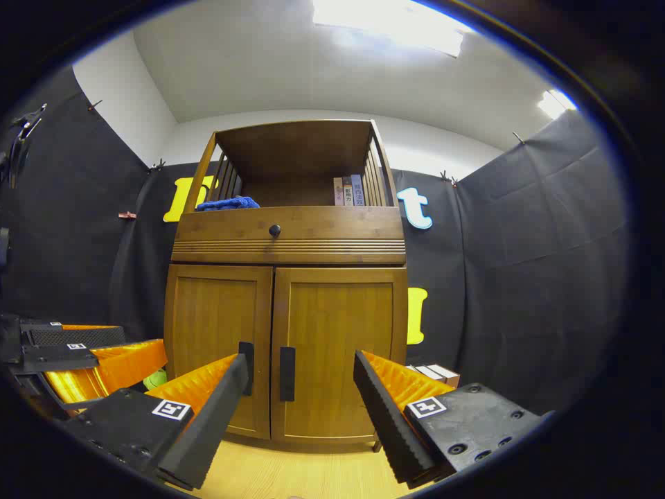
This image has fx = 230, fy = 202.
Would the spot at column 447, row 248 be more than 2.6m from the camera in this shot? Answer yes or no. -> no
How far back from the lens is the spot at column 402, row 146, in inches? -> 68.9in
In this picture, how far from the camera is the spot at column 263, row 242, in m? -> 0.470m
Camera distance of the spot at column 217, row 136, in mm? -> 659mm
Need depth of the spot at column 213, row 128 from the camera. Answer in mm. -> 1631mm
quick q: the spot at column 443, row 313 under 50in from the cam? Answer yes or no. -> yes
